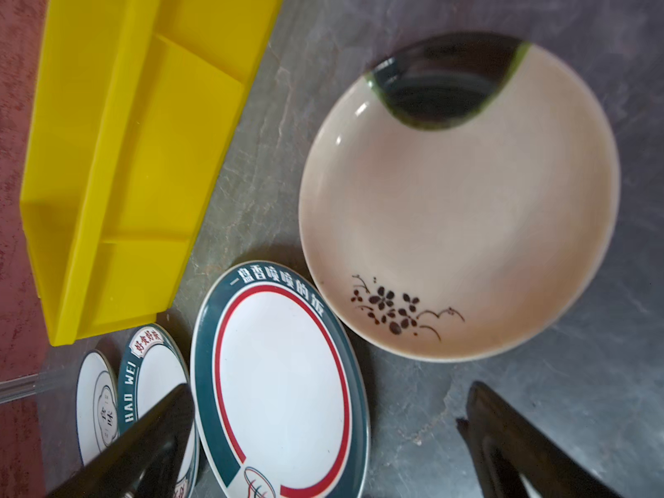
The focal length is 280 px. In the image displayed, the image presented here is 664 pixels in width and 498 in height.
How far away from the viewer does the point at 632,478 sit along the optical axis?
4.44 inches

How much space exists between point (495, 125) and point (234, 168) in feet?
0.678

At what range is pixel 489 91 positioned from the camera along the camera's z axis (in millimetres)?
135

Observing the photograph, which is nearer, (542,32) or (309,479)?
(542,32)

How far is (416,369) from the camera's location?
15.9cm

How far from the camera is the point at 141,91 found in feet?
0.595

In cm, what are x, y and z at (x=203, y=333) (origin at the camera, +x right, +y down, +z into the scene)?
(-11.5, 7.1, 24.9)

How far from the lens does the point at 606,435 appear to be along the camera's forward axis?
0.117 meters

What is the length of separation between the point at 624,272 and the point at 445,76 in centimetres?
11.3

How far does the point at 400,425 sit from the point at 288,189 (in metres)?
0.166

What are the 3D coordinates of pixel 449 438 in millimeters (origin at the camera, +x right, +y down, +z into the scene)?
(61, 92, 149)

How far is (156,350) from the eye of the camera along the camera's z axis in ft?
1.034

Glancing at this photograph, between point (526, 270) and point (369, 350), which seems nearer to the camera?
point (526, 270)

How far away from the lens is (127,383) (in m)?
0.344

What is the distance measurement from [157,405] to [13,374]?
97.8 cm

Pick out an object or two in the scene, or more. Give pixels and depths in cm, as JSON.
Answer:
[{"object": "cream flower-painted plate", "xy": [458, 202], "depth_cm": 14.8}]

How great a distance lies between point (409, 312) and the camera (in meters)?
0.156

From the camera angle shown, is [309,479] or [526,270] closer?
[526,270]
